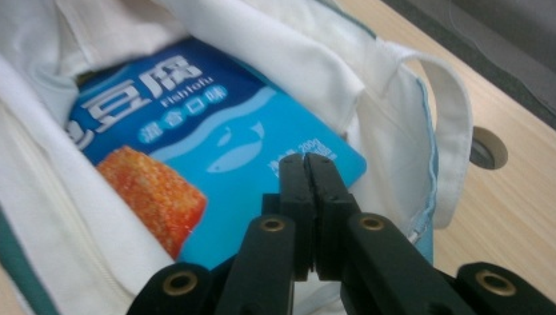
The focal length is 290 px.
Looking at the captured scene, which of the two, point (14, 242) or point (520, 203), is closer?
point (14, 242)

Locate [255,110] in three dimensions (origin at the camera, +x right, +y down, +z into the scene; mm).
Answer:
(-14, -29, 177)

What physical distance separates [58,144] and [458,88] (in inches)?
8.59

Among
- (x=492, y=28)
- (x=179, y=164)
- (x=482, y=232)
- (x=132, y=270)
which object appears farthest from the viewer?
(x=492, y=28)

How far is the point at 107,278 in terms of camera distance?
0.403 feet

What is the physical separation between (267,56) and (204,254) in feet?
0.41

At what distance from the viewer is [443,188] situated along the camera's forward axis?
0.19 metres

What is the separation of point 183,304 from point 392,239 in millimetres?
45

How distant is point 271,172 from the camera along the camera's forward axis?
150 mm

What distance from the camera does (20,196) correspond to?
0.454 feet

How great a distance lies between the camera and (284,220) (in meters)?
0.07

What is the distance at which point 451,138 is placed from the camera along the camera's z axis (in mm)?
188

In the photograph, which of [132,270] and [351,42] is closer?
[132,270]

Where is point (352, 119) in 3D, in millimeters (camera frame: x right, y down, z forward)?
(45, -23, 175)

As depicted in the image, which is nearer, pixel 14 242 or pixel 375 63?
pixel 14 242

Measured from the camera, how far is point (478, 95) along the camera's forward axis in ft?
1.05

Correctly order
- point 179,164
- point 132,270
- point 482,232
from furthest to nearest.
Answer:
1. point 482,232
2. point 179,164
3. point 132,270

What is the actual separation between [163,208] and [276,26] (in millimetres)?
129

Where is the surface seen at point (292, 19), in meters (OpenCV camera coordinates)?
(0.010, -0.094, 0.196)

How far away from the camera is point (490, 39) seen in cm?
159.0

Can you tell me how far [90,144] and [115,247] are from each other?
83 mm

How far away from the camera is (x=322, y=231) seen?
0.254 ft

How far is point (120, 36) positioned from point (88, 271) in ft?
0.57
